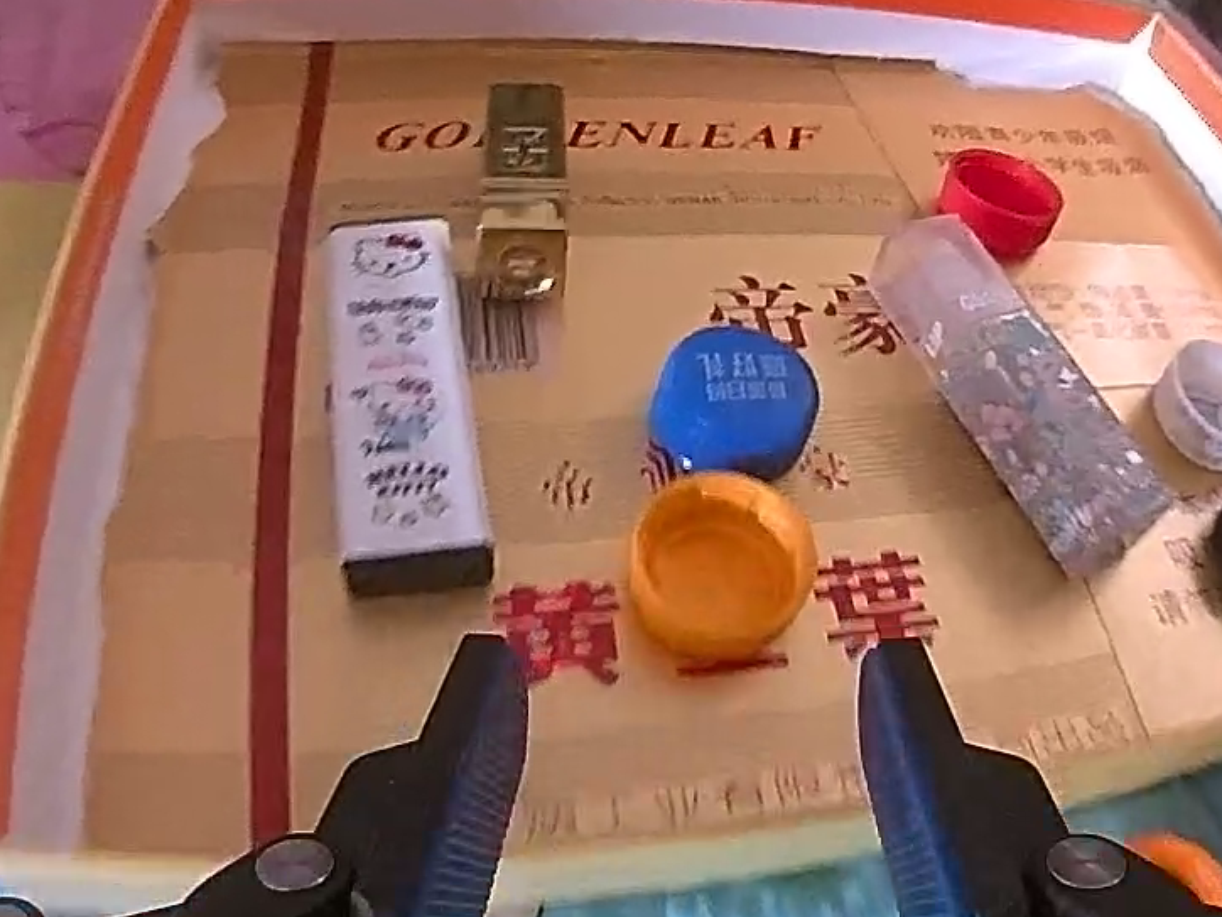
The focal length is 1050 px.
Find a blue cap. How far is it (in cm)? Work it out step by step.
Pixel: (733, 399)
Edge pixels: (656, 386), (814, 423)
Span in pixels = √((814 - 656)² + (423 - 386)²) = 162 px
True span ≈ 2.9 cm
Distance from the camera = focal length × true span / span in pixels = 1050 × 2.9 / 162 = 18.8 cm
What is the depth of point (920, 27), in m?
0.30
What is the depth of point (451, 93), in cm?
25.9
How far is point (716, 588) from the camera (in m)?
0.17
